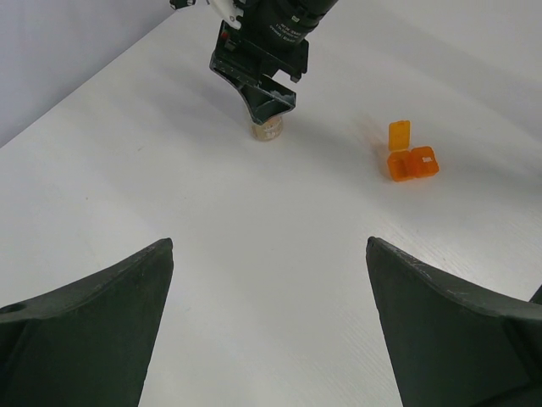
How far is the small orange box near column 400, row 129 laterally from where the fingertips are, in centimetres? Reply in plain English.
The left/right displacement of the small orange box near column 400, row 129 relative to the tool tip is 16.9 cm right.
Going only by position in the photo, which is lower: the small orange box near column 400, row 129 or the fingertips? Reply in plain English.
In the photo, the fingertips appear lower than the small orange box near column 400, row 129.
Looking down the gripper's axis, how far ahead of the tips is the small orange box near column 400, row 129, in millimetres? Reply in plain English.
The gripper's remaining advance to be level with the small orange box near column 400, row 129 is 271 mm.
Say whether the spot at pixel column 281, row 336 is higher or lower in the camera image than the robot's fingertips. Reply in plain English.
The spot at pixel column 281, row 336 is lower in the camera image.
